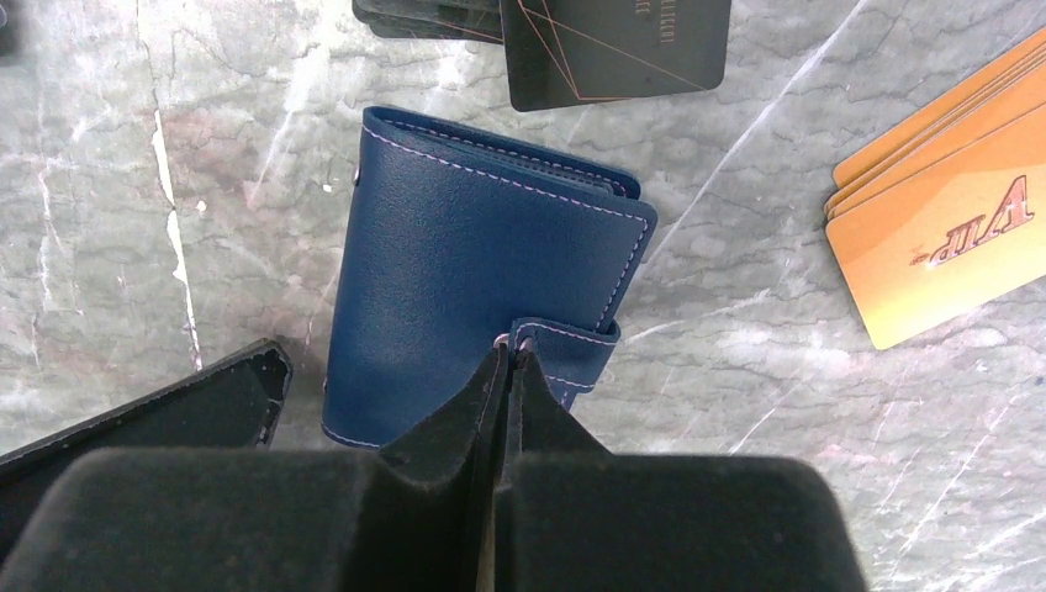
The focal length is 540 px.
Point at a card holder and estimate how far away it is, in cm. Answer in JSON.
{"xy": [475, 271], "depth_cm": 14.0}
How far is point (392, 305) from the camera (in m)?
0.144
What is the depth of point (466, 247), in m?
0.136
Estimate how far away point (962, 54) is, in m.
0.132
